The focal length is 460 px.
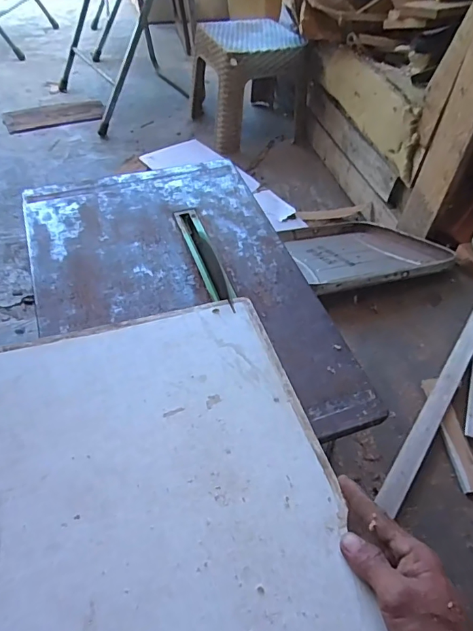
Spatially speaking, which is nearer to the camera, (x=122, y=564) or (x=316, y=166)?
(x=122, y=564)

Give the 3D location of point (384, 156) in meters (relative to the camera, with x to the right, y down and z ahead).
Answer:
(0.360, -0.385, 1.115)

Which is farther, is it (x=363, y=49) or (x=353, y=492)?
(x=363, y=49)

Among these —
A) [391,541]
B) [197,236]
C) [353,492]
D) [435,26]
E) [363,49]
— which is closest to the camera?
[391,541]

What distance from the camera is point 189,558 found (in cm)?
37.9

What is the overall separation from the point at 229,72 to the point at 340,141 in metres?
0.37

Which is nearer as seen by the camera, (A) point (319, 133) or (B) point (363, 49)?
(B) point (363, 49)

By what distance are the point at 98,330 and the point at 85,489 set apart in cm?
17.6

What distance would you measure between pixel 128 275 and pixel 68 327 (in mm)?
102

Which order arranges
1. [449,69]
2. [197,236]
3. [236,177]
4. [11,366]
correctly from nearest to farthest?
[11,366] → [197,236] → [236,177] → [449,69]

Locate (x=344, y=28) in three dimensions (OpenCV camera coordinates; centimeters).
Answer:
(27.4, -73.0, 117.0)

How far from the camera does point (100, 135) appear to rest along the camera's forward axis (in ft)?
4.86

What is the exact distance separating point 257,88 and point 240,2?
64.2cm

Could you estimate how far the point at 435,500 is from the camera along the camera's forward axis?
2.194 feet

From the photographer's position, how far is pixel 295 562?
0.38 meters

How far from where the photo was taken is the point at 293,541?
0.39m

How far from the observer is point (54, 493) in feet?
1.33

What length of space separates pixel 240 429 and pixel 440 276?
2.151ft

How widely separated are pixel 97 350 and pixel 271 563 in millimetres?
273

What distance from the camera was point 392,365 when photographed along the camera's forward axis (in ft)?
2.64

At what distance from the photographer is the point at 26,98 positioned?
5.318ft

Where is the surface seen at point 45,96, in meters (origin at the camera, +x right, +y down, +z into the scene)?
(-0.674, -0.773, 1.626)

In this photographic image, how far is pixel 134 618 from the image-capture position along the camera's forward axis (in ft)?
1.15
